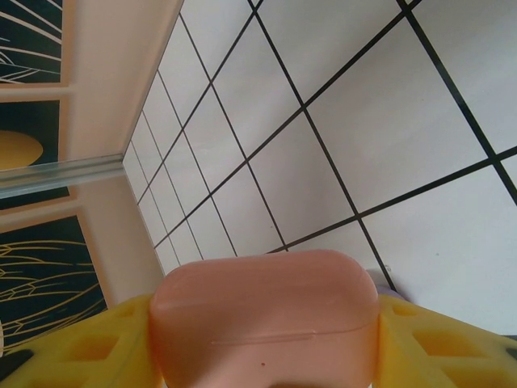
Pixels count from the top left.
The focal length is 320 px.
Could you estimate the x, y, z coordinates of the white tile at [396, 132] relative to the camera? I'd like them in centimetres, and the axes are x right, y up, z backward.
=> (9.2, 4.3, -21.1)
